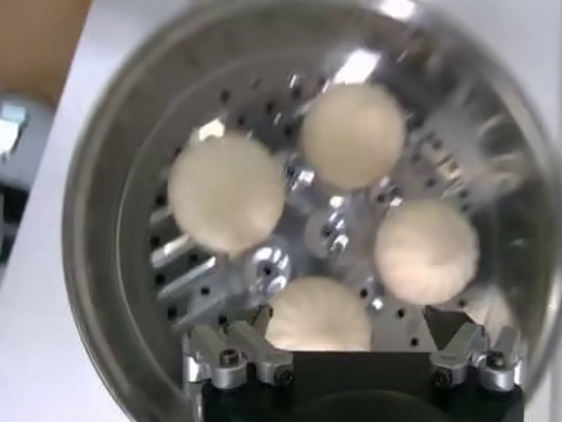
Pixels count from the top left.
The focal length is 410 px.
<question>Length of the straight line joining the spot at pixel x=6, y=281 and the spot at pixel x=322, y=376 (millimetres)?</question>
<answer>approx. 374 millimetres</answer>
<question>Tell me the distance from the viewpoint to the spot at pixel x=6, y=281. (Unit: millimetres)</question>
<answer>approx. 410 millimetres</answer>
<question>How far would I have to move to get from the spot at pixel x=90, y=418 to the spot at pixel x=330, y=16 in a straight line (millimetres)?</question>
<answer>approx. 400 millimetres</answer>
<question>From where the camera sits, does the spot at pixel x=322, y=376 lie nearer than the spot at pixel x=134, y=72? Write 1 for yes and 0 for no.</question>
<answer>1</answer>
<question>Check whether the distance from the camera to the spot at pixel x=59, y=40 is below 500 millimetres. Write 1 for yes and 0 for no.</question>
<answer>0</answer>
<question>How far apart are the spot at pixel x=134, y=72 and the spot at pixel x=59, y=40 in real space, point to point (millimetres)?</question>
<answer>approx. 1151 millimetres</answer>
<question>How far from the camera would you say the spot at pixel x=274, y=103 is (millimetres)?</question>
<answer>approx. 316 millimetres</answer>
